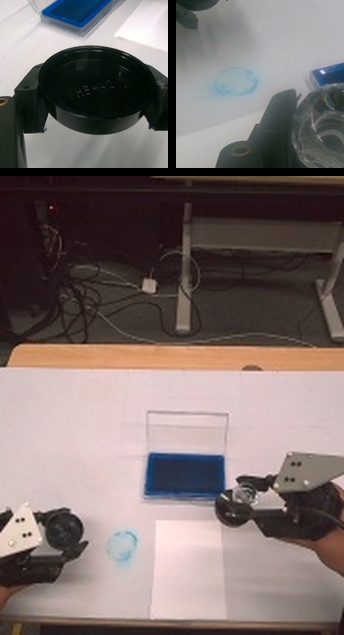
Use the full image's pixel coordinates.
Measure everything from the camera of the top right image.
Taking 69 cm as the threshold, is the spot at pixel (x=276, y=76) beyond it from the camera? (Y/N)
N
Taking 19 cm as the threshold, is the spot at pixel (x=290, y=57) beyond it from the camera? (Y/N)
Y
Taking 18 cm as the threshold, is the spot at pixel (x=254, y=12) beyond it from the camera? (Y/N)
Y
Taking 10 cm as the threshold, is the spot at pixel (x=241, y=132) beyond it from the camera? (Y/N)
Y
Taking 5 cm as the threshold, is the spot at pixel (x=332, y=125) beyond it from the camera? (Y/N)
Y
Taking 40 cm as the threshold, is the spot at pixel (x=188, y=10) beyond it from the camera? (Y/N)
N
